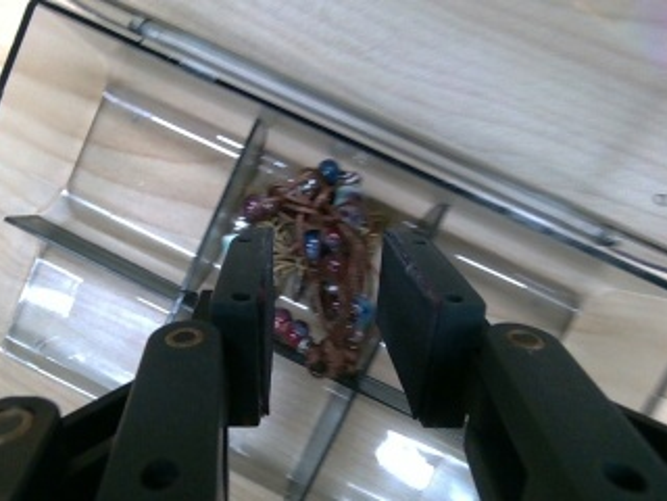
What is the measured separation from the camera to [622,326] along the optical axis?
0.526 ft

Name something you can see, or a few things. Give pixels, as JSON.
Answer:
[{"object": "clear plastic organiser box", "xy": [59, 209]}]

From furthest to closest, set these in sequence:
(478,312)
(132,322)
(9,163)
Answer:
(132,322) > (9,163) > (478,312)

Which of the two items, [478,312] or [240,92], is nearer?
[478,312]

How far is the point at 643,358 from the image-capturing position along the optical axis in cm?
15.8

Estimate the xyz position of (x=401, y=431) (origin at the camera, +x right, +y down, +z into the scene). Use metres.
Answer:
(0.023, 0.063, 0.162)

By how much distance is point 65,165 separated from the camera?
151 mm

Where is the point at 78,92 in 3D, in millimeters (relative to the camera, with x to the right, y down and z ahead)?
(-87, -53, 145)

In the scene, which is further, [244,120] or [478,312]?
[244,120]

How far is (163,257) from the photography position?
15.6 cm

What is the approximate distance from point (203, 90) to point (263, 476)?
139 mm

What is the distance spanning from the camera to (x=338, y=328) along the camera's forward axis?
0.145 metres

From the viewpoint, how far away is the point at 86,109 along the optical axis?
14.9 centimetres

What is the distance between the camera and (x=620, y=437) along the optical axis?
0.178 ft

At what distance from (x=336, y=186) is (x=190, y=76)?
6.3cm

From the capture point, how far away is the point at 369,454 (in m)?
0.162

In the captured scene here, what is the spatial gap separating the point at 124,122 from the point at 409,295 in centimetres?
12.2

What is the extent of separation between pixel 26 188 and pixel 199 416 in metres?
0.132
